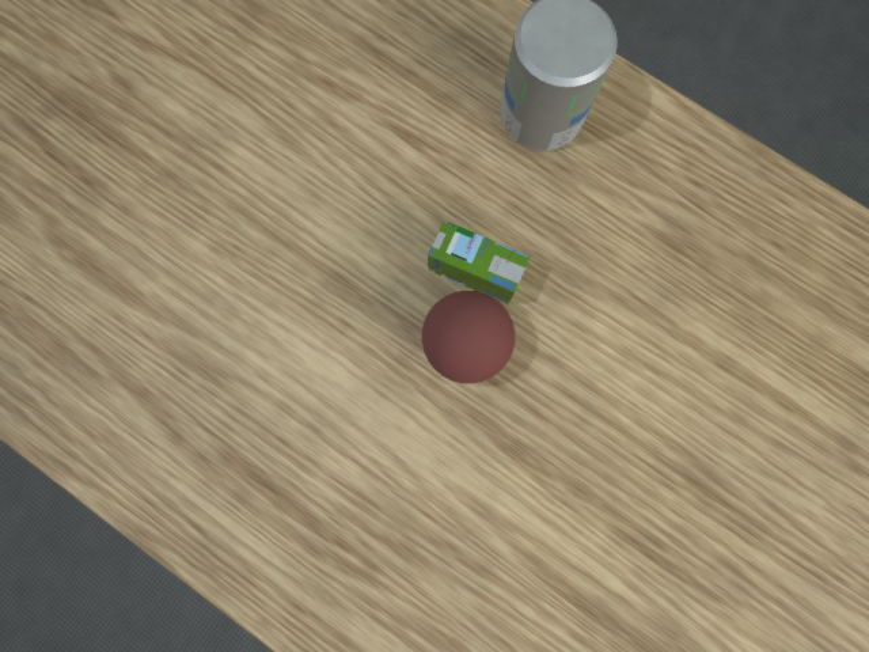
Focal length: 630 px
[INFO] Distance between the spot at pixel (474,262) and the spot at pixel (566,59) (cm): 15.9
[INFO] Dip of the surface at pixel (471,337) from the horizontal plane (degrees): 10
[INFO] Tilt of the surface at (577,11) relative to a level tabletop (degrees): 0
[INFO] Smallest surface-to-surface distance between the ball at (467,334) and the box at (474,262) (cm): 0.8
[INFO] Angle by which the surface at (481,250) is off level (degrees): 0
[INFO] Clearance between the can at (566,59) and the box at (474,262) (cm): 10.3
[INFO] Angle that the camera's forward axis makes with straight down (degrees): 10
